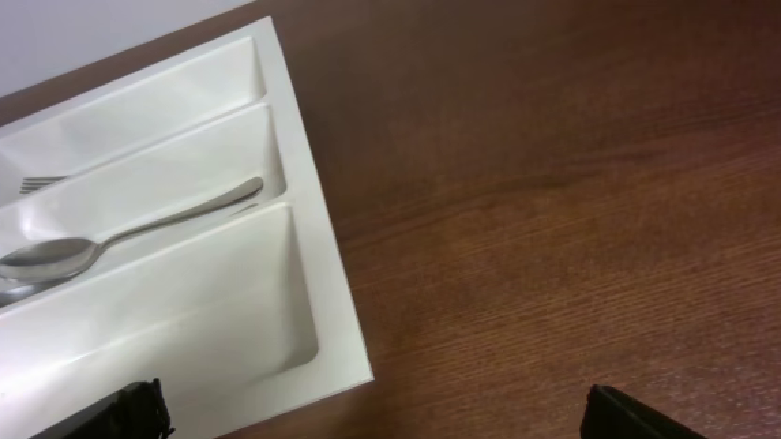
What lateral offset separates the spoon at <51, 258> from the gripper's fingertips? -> Left 22.5 cm
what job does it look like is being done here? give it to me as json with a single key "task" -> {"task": "sorting cutlery in a divided tray"}
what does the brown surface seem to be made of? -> wood, or something wood-look
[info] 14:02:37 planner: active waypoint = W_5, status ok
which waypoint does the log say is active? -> the active waypoint is W_5.
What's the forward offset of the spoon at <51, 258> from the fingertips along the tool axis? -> 20.4 cm
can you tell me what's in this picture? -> a white divided tray holding a shiny spoon and a partly visible fork sits on a dark brown surface, with two dark gripper tips at the bottom edge.
